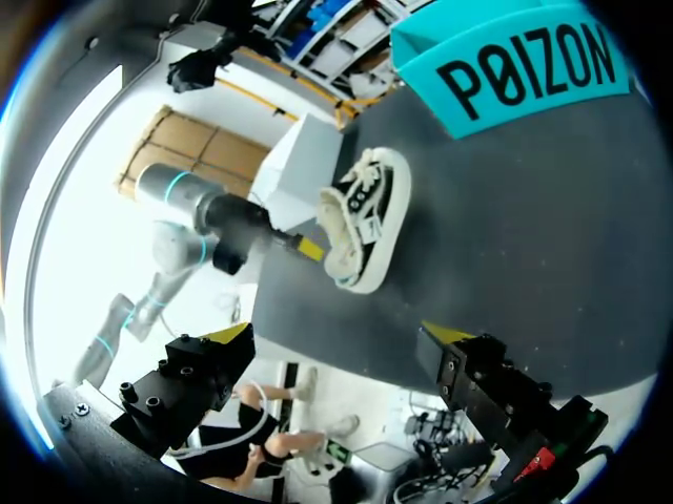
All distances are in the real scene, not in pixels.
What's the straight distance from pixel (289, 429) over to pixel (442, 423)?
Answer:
1.5 m
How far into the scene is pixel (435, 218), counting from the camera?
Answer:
0.3 m
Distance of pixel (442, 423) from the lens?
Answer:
0.6 m
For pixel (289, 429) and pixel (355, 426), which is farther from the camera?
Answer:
Pixel (289, 429)
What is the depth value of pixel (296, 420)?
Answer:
1.5 m
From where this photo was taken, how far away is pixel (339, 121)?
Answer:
2.0 m
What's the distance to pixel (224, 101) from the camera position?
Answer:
1.6 m
